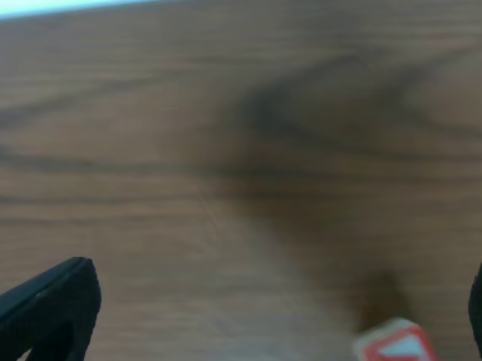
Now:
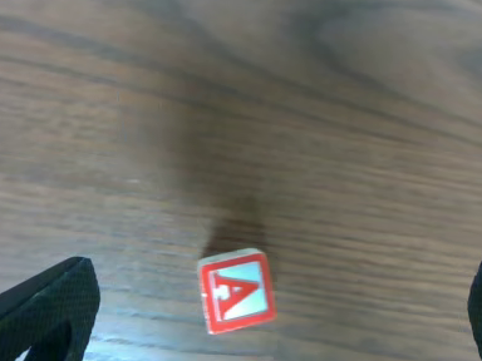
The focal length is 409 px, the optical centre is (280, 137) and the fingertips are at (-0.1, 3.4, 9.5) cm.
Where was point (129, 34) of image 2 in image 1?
[229, 151]
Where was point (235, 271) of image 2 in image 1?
[394, 348]
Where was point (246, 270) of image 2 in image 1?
[405, 344]
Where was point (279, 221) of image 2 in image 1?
[418, 287]
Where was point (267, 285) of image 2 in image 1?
[432, 356]
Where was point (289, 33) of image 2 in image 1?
[375, 108]
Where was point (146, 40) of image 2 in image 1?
[244, 152]
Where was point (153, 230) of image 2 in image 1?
[291, 322]
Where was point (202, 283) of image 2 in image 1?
out of view
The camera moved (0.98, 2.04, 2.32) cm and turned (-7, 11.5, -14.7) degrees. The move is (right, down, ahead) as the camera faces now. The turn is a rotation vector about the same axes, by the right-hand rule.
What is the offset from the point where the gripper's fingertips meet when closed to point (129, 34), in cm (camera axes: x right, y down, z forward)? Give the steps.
Same point in image 1: (229, 151)
Lens distortion: small
Without the rotation = (229, 151) rotated by (7, -11.5, 14.7) degrees = (147, 76)
Disparity in y = 76 - 34 = 42 px
Pixels from centre = 76 - 137 = -61 px
Depth = (focal length · move down - pixels from centre · move ahead) / disparity = (409 · 2.04 - (-61) · 2.32) / 42 = (834.36 - (-141.52)) / 42 = 975.88 / 42 = 23.2 cm
Right of the camera = (x - centre x) · depth / focal length = (129 - 280) · 23.2 / 409 = -8.6 cm
Down from the camera = (y - centre y) · depth / focal length = (34 - 137) · 23.2 / 409 = -5.8 cm
From the fingertips = (right, down, depth) - fingertips = (-8.6, -5.8, 23.2) - (-0.1, 3.4, 9.5) = (-8.5, -9.2, 13.7) cm
If I closed now, would that point be between the fingertips? no
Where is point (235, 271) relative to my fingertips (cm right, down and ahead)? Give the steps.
Same point in image 1: (394, 348)
Lens distortion: small
Without the rotation = (394, 348) rotated by (7, -11.5, 14.7) degrees = (260, 295)
Disparity in x = 260 - 235 = 25 px
Pixels from centre = 260 - 280 = -20 px
Depth = (focal length · move right - pixels from centre · move ahead) / disparity = (409 · 0.98 - (-20) · 2.32) / 25 = (400.82 - (-46.4)) / 25 = 447.22 / 25 = 17.9 cm
Right of the camera = (x - centre x) · depth / focal length = (235 - 280) · 17.9 / 409 = -2.0 cm
Down from the camera = (y - centre y) · depth / focal length = (271 - 137) · 17.9 / 409 = 5.9 cm
From the fingertips = (right, down, depth) - fingertips = (-2.0, 5.9, 17.9) - (-0.1, 3.4, 9.5) = (-1.9, 2.5, 8.4) cm
If I closed now, would that point be between the fingertips? no
